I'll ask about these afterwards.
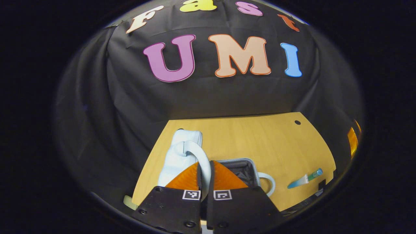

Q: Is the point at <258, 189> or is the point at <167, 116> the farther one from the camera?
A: Depth comparison of the point at <258, 189> and the point at <167, 116>: the farther is the point at <167, 116>.
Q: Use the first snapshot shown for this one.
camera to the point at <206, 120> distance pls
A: From where the picture was taken, the point at <206, 120> is about 75.8cm away.
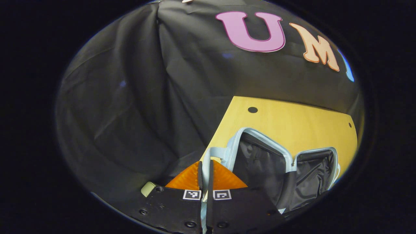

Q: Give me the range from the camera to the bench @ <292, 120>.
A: The bench @ <292, 120> lies at roughly 40.9cm from the camera.
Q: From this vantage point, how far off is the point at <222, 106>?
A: The point at <222, 106> lies at roughly 79.7cm from the camera.
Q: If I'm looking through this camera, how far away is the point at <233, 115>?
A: The image puts the point at <233, 115> at a depth of 54.7cm.
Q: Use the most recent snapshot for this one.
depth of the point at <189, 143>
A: The image puts the point at <189, 143> at a depth of 88.6cm.
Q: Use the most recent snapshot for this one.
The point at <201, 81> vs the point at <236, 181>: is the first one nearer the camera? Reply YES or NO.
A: NO
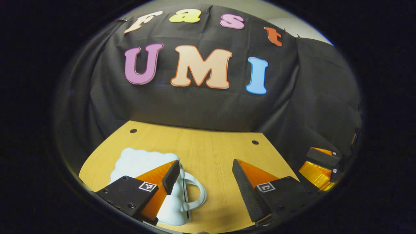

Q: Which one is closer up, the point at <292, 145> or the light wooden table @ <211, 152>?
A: From the camera's viewpoint, the closer of the point at <292, 145> and the light wooden table @ <211, 152> is the light wooden table @ <211, 152>.
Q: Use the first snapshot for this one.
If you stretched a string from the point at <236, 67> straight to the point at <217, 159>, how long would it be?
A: The Euclidean distance from the point at <236, 67> to the point at <217, 159> measures 57.3cm.
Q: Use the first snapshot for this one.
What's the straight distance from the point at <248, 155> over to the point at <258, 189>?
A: The real-world distance between the point at <248, 155> and the point at <258, 189> is approximately 45.1cm.
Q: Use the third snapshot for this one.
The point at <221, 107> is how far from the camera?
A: The estimated depth of the point at <221, 107> from the camera is 65.3cm.
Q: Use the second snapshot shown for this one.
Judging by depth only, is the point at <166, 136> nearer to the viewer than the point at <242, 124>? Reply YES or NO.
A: NO
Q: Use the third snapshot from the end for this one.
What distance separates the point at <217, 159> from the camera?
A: The point at <217, 159> appears at a camera distance of 47.1cm.
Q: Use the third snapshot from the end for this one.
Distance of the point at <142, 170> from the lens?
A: The distance from the camera to the point at <142, 170> is 41.8cm.
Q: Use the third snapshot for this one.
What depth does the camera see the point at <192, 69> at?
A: Measured from the camera, the point at <192, 69> is 52.1cm away.
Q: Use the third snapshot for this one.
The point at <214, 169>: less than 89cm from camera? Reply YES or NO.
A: YES
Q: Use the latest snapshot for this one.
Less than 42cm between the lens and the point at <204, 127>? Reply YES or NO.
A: NO
